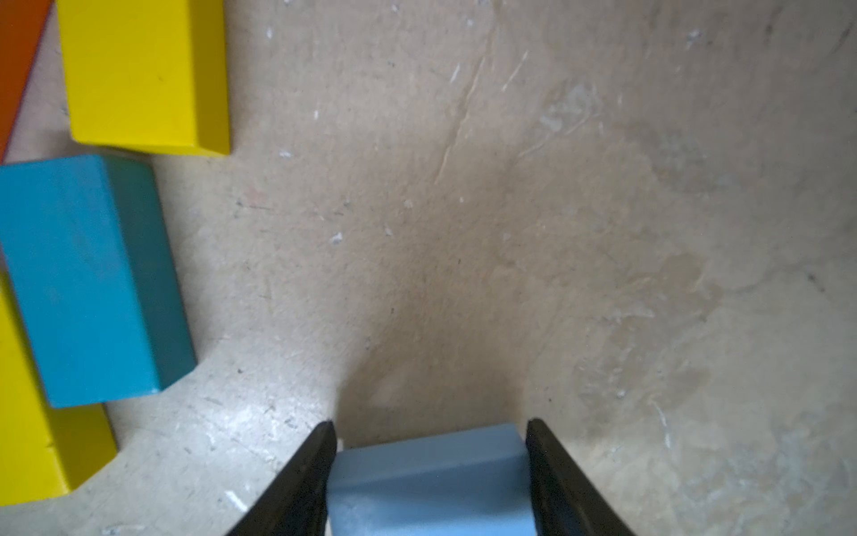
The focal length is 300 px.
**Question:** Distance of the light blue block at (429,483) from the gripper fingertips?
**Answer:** Estimated at 0.5 inches.

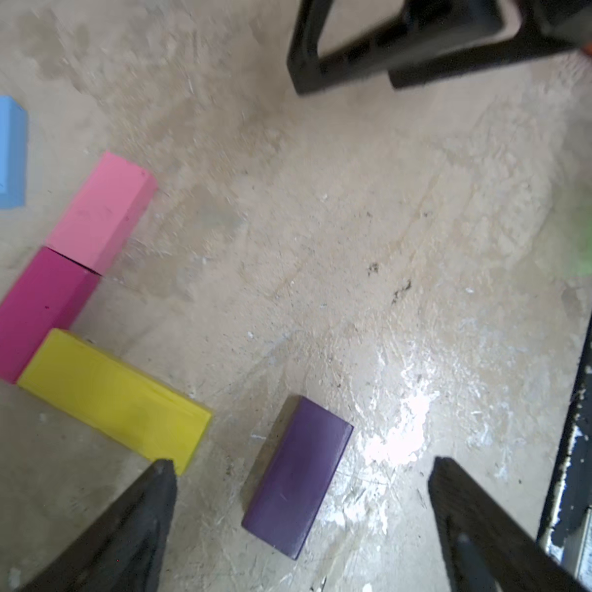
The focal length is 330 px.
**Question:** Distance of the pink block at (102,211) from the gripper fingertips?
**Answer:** Estimated at 6.5 inches.

